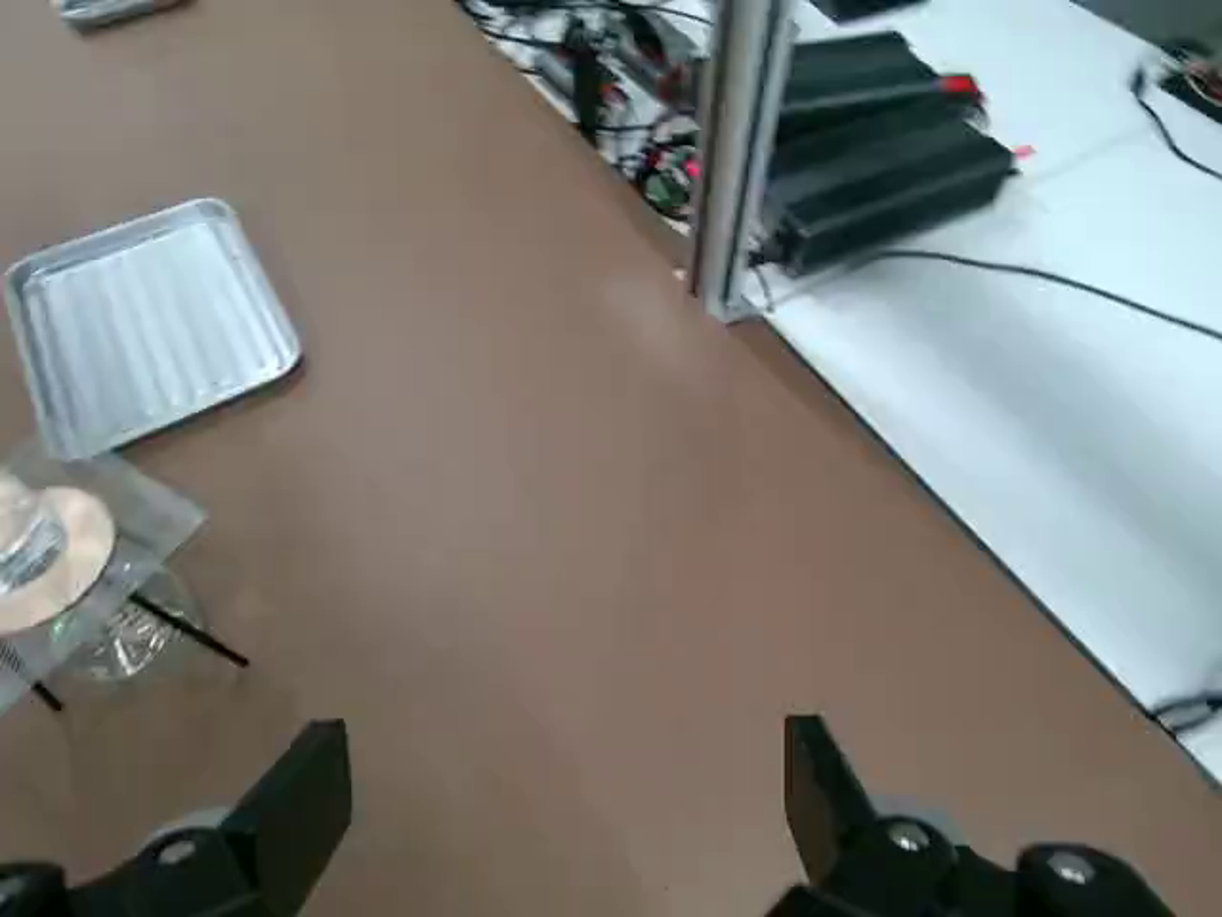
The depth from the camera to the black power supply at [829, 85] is 753 millimeters.
